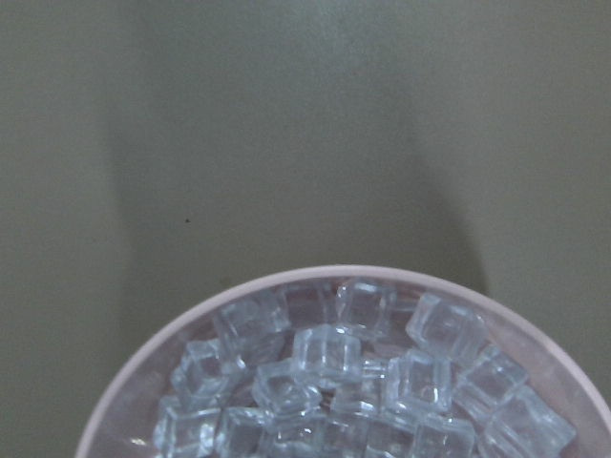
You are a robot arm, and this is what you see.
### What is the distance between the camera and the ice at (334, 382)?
19.4 centimeters

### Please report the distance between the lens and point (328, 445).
20.3 centimeters

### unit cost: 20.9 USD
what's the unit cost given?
20.9 USD

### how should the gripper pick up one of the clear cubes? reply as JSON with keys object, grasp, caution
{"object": "clear cube", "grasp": "pinch two opposite faces from above", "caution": "close gently and avoid catching neighbouring cubes"}

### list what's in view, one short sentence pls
A pale pink round container full of clear cubes, on a plain grey surface.

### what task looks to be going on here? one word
Picking

